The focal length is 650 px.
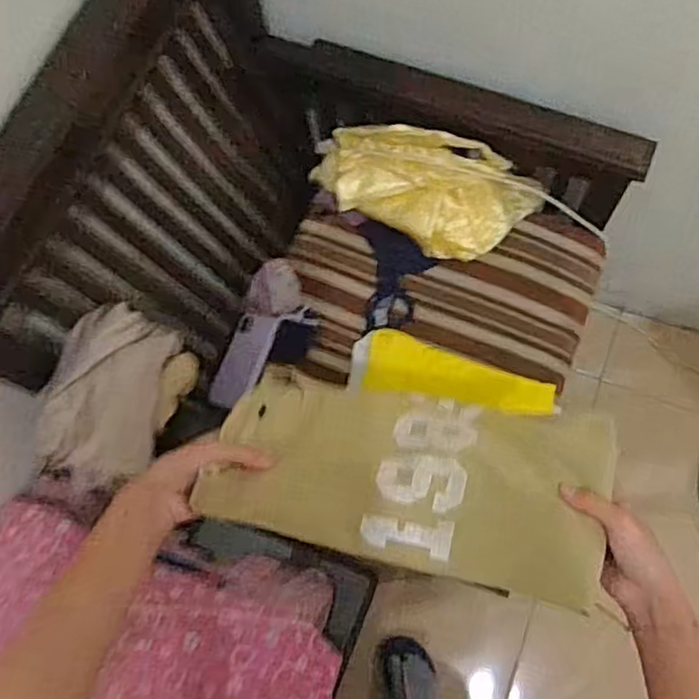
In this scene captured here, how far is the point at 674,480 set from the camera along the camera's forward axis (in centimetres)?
132.2

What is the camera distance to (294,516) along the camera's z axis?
533 mm

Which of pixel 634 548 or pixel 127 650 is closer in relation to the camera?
pixel 634 548

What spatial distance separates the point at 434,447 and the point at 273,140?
0.725m

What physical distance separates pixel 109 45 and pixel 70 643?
0.609 meters

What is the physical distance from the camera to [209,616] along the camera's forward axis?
76.8 centimetres

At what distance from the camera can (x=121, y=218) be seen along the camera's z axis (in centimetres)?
87.2

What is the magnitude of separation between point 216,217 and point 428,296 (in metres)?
0.348

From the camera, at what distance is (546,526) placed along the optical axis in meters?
0.514

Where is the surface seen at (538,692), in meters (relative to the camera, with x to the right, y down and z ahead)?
(0.353, 0.634, 1.155)

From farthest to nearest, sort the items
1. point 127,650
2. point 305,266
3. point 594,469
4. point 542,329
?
point 305,266, point 542,329, point 127,650, point 594,469

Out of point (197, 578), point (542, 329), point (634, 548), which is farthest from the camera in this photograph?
point (542, 329)

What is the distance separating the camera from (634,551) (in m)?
0.470

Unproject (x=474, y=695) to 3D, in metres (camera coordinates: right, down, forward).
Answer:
(0.244, 0.662, 1.205)

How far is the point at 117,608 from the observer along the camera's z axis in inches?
18.07

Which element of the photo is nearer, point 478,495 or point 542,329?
point 478,495

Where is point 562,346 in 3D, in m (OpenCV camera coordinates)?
(0.341, -0.004, 0.999)

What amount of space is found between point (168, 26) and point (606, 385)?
1.056m

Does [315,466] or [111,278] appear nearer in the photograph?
[315,466]

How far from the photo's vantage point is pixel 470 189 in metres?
0.993

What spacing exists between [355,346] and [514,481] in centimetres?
49.6

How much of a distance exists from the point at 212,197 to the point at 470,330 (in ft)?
1.463

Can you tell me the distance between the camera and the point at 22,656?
41.5 centimetres
